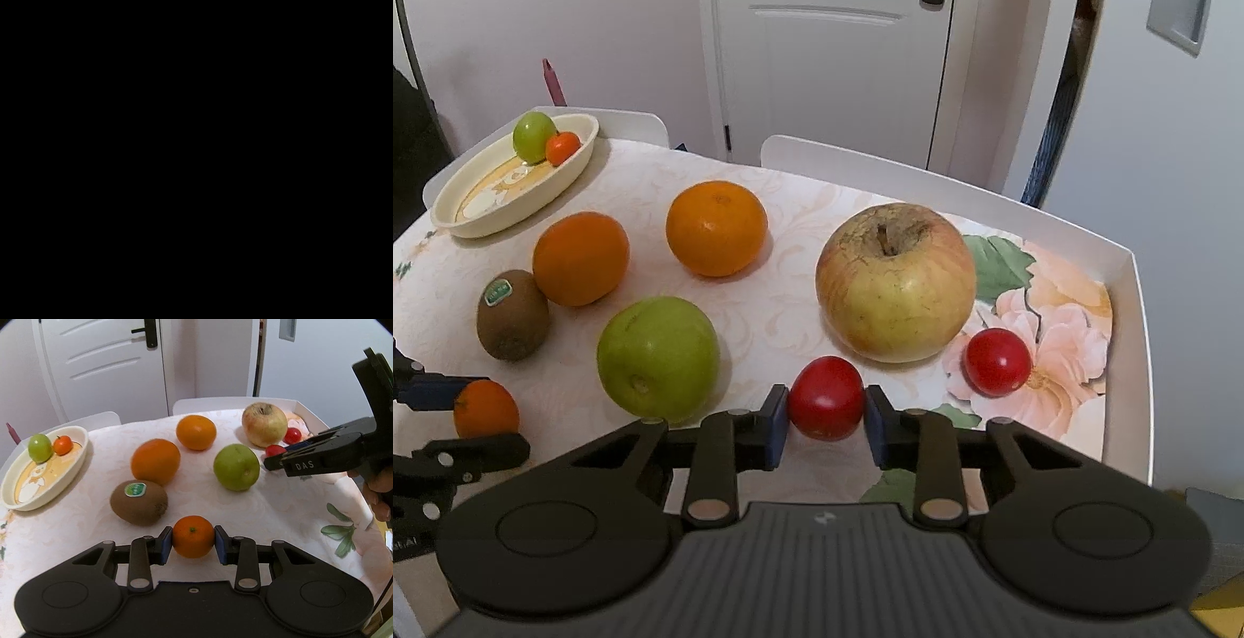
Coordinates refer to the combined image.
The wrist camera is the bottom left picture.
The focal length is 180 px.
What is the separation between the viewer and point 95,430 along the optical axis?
0.317 m

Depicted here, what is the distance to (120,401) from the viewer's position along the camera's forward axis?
3.470 feet

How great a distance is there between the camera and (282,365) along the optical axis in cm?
32.9

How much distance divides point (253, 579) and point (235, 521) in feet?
0.426

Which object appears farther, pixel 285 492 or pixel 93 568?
pixel 285 492

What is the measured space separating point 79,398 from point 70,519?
118.3cm

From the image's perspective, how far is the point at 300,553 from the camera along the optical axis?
7.9 cm

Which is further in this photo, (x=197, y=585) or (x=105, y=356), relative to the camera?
(x=105, y=356)

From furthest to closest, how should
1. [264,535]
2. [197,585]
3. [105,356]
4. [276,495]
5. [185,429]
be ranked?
[105,356]
[185,429]
[276,495]
[264,535]
[197,585]

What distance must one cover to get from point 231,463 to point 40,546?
0.257 m

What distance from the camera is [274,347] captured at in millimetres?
294

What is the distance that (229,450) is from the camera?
19.6cm

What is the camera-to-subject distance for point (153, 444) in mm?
205

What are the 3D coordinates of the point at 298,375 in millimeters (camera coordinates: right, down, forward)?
(271, -297, 349)

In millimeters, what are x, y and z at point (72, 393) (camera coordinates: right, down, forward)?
(-822, -653, 911)

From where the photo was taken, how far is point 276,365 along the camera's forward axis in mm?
330

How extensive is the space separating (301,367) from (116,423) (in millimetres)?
463

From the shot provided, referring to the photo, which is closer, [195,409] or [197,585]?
[197,585]

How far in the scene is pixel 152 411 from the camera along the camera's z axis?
3.846 feet

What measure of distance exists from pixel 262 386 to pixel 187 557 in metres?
0.421

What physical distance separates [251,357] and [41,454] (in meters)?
0.472

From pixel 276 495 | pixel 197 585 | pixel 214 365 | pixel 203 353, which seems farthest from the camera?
pixel 203 353

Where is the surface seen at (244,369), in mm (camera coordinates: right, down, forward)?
(122, -289, 360)
